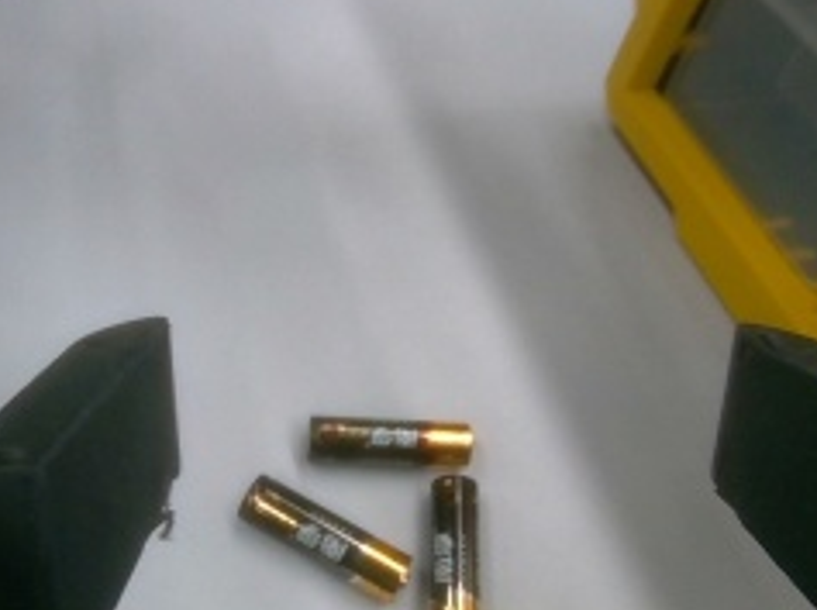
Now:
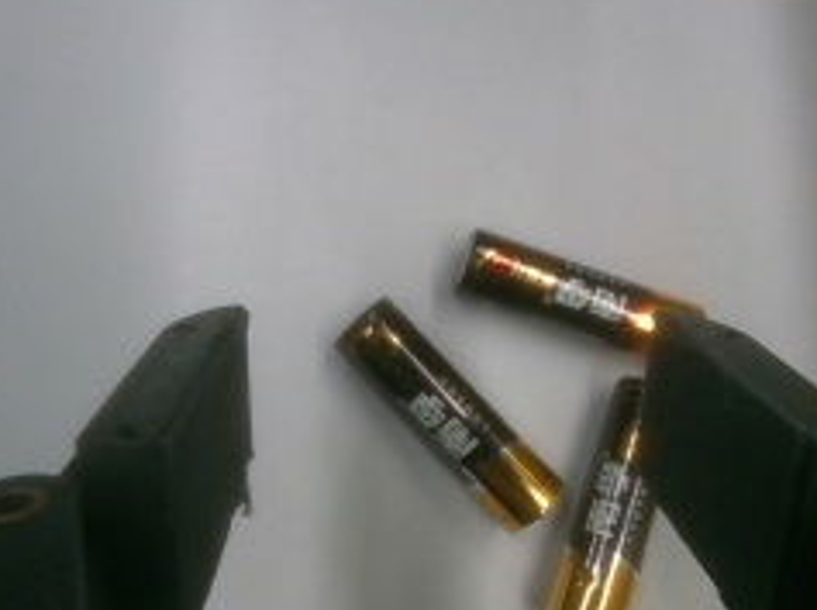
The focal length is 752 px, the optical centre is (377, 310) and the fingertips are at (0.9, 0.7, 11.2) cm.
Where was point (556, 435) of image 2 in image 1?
[399, 529]
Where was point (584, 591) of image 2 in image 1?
out of view
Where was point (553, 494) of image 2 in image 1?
[407, 565]
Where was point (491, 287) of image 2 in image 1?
[329, 449]
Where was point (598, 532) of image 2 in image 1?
[443, 581]
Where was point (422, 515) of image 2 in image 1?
out of view
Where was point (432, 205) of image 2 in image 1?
[279, 410]
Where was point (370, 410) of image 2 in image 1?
[267, 550]
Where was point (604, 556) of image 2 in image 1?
[452, 595]
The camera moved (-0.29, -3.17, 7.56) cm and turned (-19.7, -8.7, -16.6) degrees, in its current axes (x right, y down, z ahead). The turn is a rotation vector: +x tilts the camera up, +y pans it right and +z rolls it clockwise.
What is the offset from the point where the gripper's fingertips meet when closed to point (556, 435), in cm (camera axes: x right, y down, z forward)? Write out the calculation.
Same point in image 1: (399, 529)
Lens distortion: small
Without the rotation = (399, 529) rotated by (19.7, 8.7, 16.6) degrees = (486, 282)
Disparity in y = 282 - 435 = -153 px
Pixels from centre = 282 - 310 = -28 px
Depth = (focal length * move down - pixels from centre * move ahead) / disparity = (752 * (-3.17) - (-28) * 7.56) / (-153) = (-2383.84 - (-211.68)) / (-153) = -2172.16 / (-153) = 14.2 cm
Right of the camera = (x - centre x) * depth / focal length = (556 - 377) * 14.2 / 752 = 3.4 cm
Down from the camera = (y - centre y) * depth / focal length = (435 - 310) * 14.2 / 752 = 2.4 cm
From the fingertips = (right, down, depth) - fingertips = (3.4, 2.4, 14.2) - (0.9, 0.7, 11.2) = (2.5, 1.7, 3.0) cm
Would closing now pinch that exact spot? no
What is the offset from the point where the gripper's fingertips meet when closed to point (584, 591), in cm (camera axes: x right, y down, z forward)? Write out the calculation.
Same point in image 1: out of view, so can't triangulate
Estimated depth ~ 13.2 cm
Right of the camera = (x - centre x) * depth / focal length = (584 - 377) * 13.2 / 752 = 3.6 cm
Down from the camera = (y - centre y) * depth / focal length = (591 - 310) * 13.2 / 752 = 4.9 cm
From the fingertips = (right, down, depth) - fingertips = (3.6, 4.9, 13.2) - (0.9, 0.7, 11.2) = (2.7, 4.2, 2.0) cm
Would closing now pinch that exact spot? no
